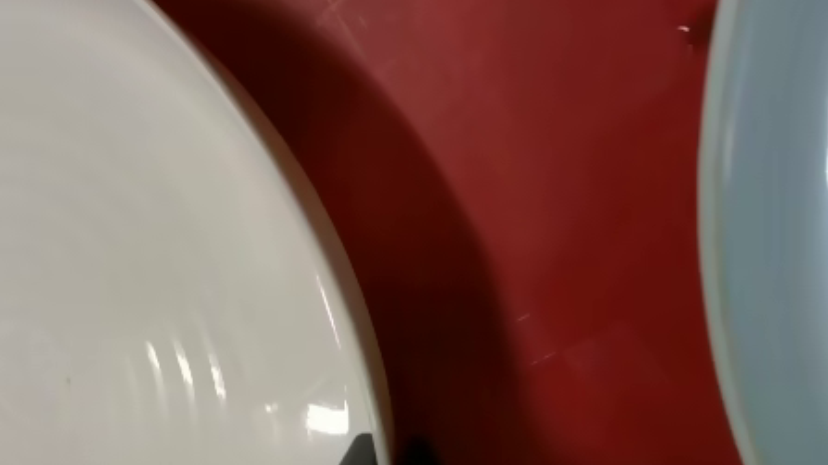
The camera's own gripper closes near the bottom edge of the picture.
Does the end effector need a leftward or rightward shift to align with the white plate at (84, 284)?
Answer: Left
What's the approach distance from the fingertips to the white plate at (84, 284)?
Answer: 0.030 metres
